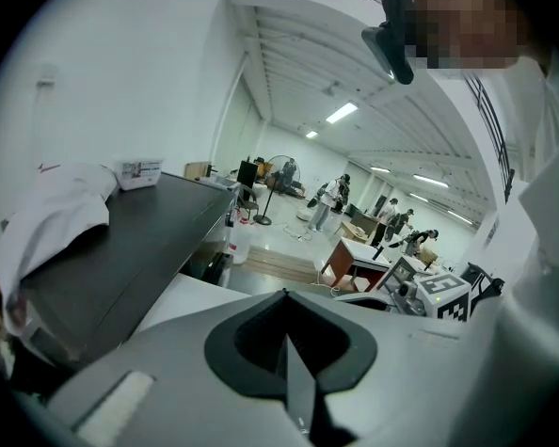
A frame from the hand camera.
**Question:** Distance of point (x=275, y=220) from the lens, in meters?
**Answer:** Maybe 3.276 m.

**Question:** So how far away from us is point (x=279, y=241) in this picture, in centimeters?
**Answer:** 249.4 cm.

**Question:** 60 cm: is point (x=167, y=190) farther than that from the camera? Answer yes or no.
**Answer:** no

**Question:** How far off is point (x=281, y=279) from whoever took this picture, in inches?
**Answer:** It's about 57.2 in away.

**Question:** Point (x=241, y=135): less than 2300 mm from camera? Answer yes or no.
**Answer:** no

